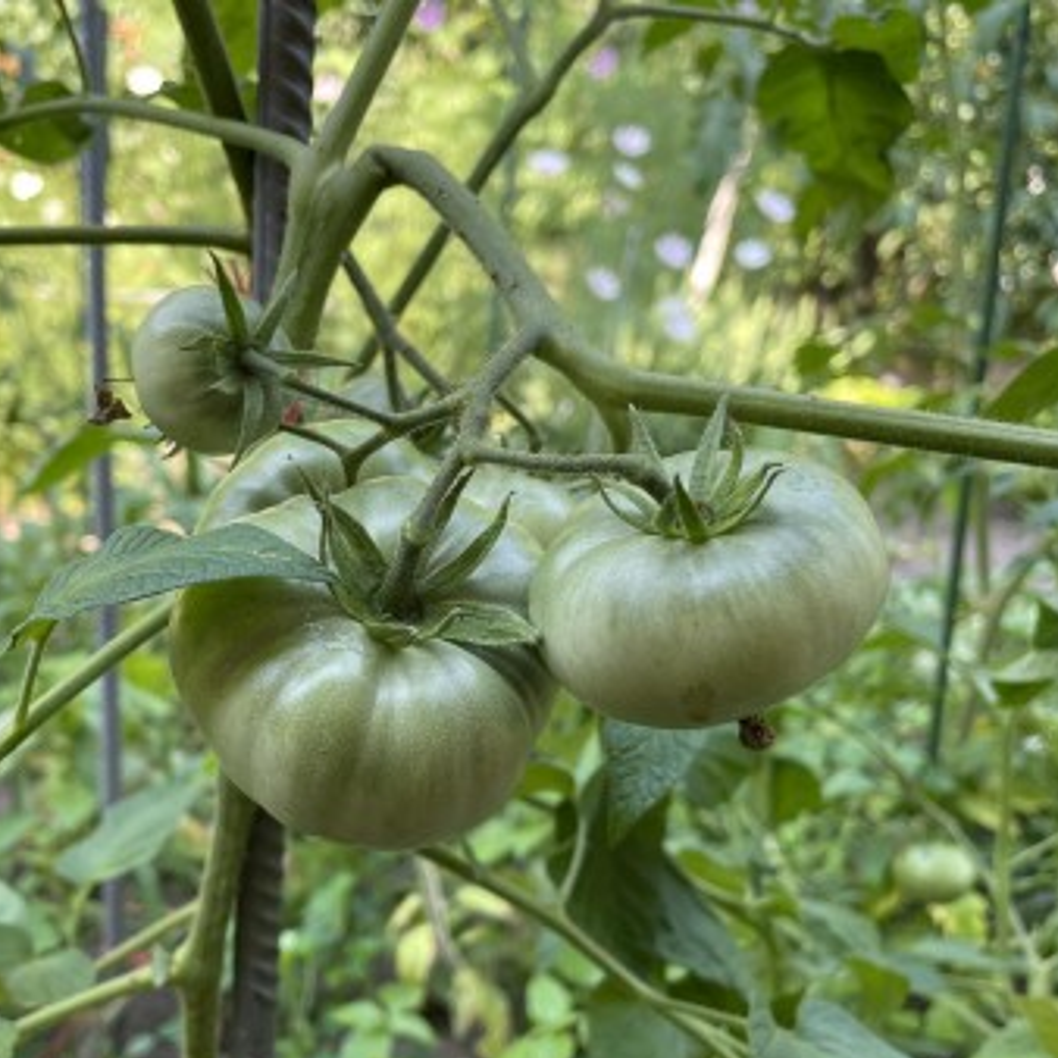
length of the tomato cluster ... 125 mm
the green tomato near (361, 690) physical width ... 67 mm
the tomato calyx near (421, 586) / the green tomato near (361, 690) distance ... 28 mm
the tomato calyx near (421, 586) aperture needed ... 42 mm
